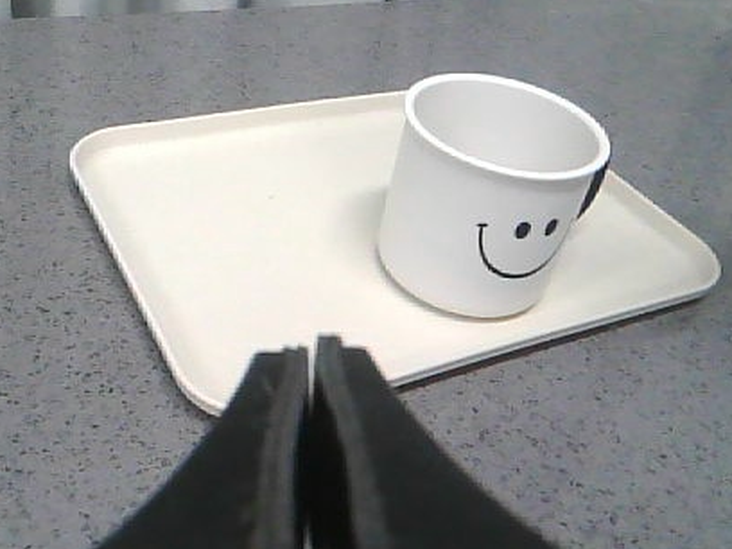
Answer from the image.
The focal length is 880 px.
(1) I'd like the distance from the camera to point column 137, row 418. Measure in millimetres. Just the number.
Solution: 340
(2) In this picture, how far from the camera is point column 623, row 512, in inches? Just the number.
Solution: 14.0
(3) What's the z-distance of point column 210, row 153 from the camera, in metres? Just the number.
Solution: 0.493
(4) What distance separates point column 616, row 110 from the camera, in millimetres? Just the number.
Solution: 641
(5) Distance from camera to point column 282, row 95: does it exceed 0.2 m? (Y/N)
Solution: Y
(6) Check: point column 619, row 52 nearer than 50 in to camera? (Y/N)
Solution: Y
